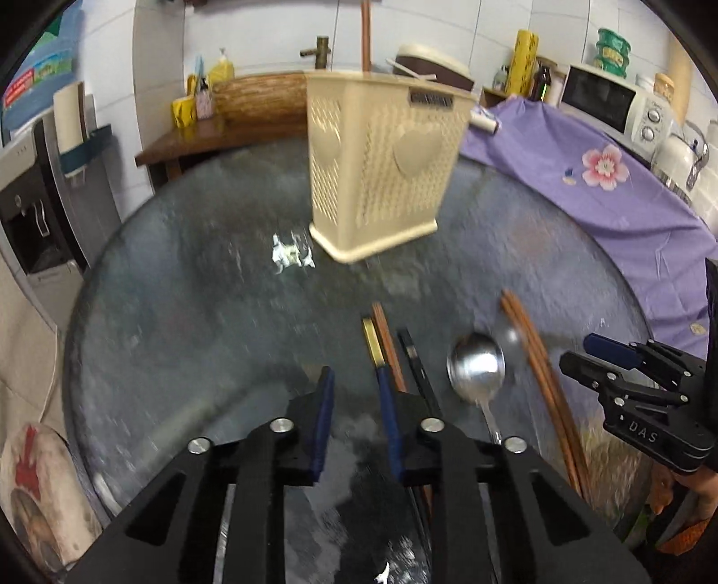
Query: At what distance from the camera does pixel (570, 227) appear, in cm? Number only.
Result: 38.6
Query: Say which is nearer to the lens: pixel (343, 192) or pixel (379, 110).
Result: pixel (379, 110)
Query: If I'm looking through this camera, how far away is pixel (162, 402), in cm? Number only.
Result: 14.1
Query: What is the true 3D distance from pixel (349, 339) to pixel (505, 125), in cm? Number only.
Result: 91.9
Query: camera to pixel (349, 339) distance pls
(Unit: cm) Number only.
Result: 19.2
